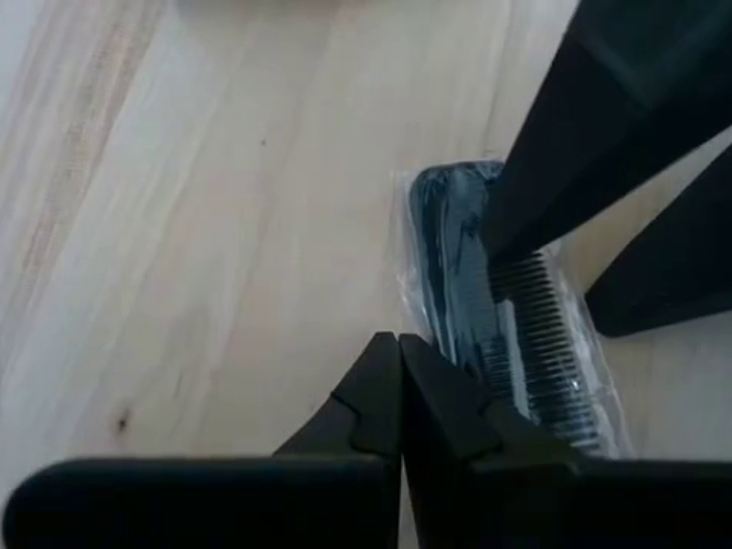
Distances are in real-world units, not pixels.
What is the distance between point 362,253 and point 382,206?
0.48 inches

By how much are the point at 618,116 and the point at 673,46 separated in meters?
0.011

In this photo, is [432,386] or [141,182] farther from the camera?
[141,182]

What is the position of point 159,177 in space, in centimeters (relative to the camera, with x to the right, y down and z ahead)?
(-4.9, -2.3, 11.6)

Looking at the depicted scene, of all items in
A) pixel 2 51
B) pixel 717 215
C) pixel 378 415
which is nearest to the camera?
pixel 378 415

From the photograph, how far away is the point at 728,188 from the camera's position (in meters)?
0.100

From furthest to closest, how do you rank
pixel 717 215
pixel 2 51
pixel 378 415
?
pixel 2 51
pixel 717 215
pixel 378 415

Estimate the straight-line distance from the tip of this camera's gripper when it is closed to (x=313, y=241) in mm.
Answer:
32

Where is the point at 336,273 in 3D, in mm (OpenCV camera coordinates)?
(-7, 0, 111)

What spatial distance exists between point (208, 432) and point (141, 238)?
46 millimetres

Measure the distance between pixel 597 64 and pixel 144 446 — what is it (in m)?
0.108

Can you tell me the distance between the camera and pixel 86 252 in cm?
11.2

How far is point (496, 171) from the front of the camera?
114 mm

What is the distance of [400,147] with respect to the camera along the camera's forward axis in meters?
0.119

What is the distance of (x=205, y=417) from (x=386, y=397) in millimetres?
49

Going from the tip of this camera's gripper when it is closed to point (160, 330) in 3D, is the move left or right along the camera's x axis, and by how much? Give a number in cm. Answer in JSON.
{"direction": "left", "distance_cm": 5.3}

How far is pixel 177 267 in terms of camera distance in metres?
0.111

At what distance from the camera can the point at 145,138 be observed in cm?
11.8

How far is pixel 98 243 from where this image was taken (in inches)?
4.41

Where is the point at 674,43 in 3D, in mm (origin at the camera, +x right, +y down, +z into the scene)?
(41, -30, 65)

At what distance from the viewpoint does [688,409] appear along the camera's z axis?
10.5cm

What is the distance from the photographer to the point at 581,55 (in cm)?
7.3

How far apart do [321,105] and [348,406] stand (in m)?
0.078

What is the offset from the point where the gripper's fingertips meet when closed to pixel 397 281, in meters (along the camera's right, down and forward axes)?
(-0.001, -0.016, 0.001)

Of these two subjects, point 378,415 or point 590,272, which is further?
point 590,272
